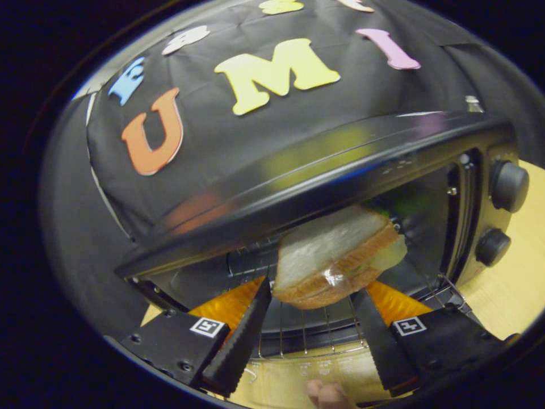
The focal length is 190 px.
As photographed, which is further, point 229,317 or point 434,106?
point 434,106

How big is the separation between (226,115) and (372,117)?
40.8 cm

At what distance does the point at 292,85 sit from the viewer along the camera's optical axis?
421 millimetres

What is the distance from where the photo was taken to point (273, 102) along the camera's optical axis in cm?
44.1

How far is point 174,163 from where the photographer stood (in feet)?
1.715

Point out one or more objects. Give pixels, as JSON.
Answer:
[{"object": "open toaster oven", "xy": [341, 165]}]

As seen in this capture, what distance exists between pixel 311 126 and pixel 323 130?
1.24 inches

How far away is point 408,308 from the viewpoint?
0.071 m

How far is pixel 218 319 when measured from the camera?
88 mm

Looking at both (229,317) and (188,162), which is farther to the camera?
(188,162)

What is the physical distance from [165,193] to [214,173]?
21.1 cm

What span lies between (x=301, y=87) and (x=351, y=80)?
0.150 metres

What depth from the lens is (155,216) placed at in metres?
0.590

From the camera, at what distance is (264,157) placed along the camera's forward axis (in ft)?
1.567

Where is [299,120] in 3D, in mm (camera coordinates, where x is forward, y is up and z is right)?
(442, 254, 60)

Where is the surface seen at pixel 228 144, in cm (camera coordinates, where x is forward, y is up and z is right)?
(48.6, 18.8, -12.9)

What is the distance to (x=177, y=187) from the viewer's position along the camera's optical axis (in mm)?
542
